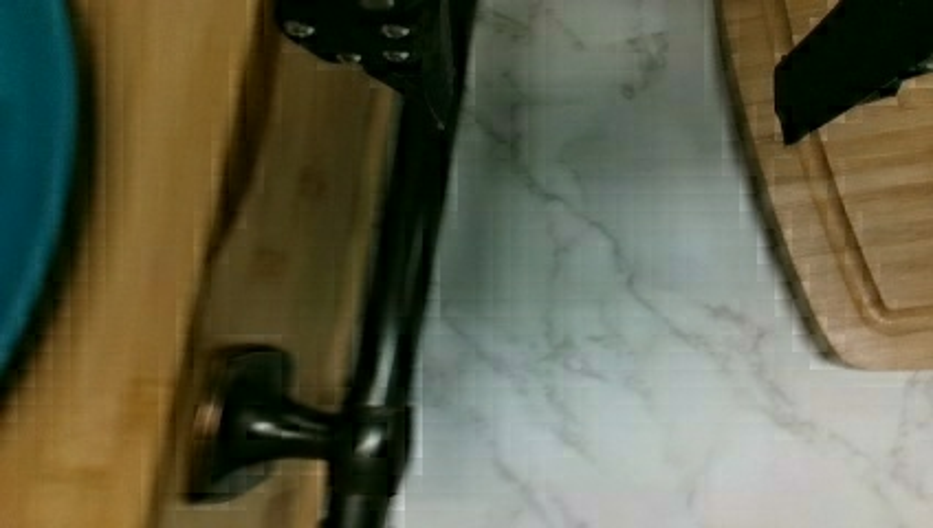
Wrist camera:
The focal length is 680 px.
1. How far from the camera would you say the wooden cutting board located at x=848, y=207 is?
26.6 centimeters.
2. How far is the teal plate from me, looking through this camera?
20.3 centimeters.
